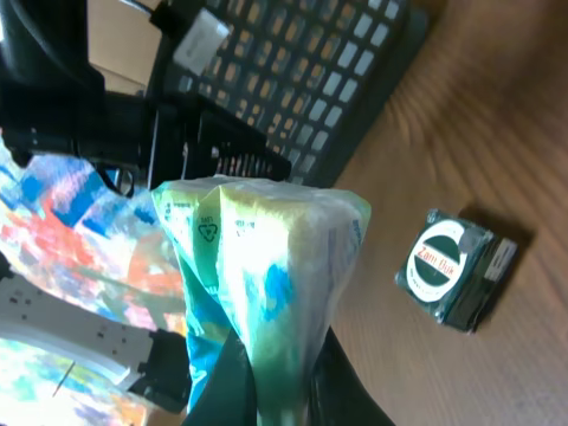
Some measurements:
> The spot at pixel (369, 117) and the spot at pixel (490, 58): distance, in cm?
~18.7 centimeters.
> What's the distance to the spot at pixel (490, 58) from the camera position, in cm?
~32.0 centimeters.
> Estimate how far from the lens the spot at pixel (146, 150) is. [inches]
~11.2 inches.
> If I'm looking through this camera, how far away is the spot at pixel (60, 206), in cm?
~110.0 centimeters.
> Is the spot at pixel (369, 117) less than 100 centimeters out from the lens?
Yep.
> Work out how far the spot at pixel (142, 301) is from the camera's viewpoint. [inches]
~51.5 inches.
